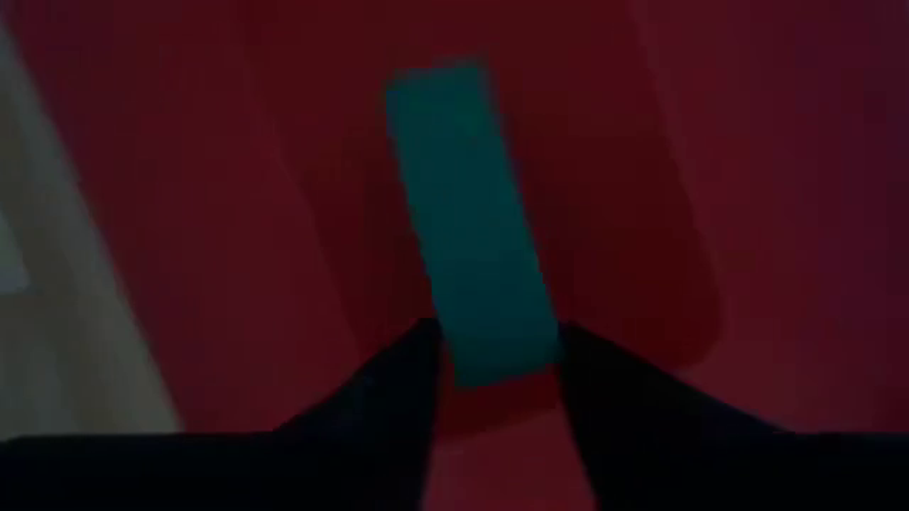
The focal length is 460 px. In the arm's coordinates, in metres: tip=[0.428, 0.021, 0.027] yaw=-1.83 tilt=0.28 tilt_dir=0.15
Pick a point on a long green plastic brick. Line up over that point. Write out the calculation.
Long green plastic brick: at (473, 229)
Spot straight below the gripper: (504, 337)
Error right in the picture: about -0.007 m
Error up in the picture: about 0.026 m
Picture right, in the arm's axes = (cos(yaw), sin(yaw)) = (cos(-1.83), sin(-1.83)) = (-0.256, -0.967)
Picture up, in the arm's axes = (-sin(yaw), cos(yaw)) = (0.967, -0.256)
Move = error right * picture right + error up * picture up = -0.007 * (-0.256, -0.967) + 0.026 * (0.967, -0.256) = (0.027, 0.000) m
Goal = tip + move = (0.428, 0.021) + (0.027, 0.000) = (0.455, 0.021) m
Length of the move = sqrt(0.027^2 + 0.000^2) = 0.027 m
Lined up to begin with (within 0.02 m)? 0.027 >= 0.02, so no
